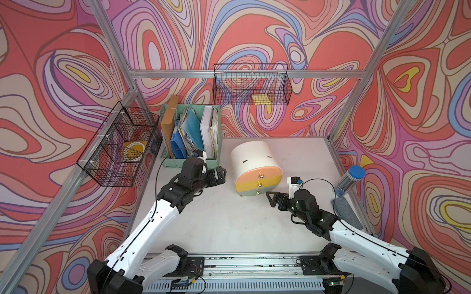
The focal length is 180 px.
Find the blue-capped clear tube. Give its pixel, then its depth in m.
(354, 174), 0.809 m
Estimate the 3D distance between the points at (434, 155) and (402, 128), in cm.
15.4
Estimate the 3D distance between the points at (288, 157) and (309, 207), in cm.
55.3
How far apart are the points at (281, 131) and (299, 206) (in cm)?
68.7
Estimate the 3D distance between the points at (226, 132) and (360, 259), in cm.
95.2
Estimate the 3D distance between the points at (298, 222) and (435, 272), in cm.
34.3
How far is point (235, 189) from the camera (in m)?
0.85
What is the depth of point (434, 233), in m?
0.61
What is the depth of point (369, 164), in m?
0.91
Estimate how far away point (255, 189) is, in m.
0.91
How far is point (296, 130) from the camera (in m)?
1.23
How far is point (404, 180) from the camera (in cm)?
71.8
